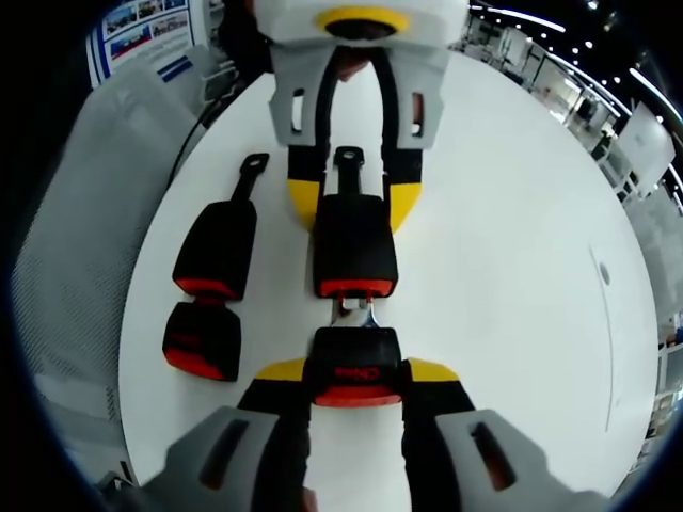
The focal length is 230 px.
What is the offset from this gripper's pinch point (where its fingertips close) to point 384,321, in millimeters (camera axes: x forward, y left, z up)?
(18, -20, 22)

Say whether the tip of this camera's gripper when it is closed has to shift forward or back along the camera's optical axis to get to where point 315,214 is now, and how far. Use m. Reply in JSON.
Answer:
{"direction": "forward", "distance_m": 0.025}

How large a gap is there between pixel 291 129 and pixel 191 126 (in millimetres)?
252

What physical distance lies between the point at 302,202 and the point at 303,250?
0.125 ft

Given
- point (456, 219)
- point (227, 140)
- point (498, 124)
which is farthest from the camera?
point (498, 124)

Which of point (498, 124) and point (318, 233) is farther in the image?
point (498, 124)

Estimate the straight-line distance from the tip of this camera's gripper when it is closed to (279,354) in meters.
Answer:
0.048

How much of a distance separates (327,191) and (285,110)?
96 mm

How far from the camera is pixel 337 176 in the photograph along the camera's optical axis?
0.200 m

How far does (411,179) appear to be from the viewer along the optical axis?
5.09 inches

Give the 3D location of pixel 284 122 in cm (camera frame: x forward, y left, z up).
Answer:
(10.3, 3.5, 7.5)

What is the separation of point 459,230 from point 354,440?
7.12 inches

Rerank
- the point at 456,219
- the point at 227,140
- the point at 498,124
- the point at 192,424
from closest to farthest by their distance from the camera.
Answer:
the point at 192,424 < the point at 456,219 < the point at 227,140 < the point at 498,124

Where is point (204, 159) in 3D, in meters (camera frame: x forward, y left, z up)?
(0.213, 0.174, 0.122)

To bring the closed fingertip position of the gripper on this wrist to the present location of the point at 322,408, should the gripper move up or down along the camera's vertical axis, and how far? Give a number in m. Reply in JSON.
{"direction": "down", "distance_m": 0.029}

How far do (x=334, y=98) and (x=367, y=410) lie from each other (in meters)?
0.383

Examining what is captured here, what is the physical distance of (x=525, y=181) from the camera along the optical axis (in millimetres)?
230

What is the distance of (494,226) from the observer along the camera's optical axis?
0.186 m

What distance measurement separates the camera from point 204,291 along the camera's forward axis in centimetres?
12.6

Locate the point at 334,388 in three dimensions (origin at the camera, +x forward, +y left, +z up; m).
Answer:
(0.099, 0.007, -0.064)

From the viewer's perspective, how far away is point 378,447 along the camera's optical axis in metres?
0.105

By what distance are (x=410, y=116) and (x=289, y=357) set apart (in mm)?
159

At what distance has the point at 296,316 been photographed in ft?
0.466

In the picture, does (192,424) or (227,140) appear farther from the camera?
(227,140)

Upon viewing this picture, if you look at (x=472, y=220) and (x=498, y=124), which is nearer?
(x=472, y=220)

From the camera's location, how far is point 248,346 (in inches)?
5.14

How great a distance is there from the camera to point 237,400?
0.371 ft
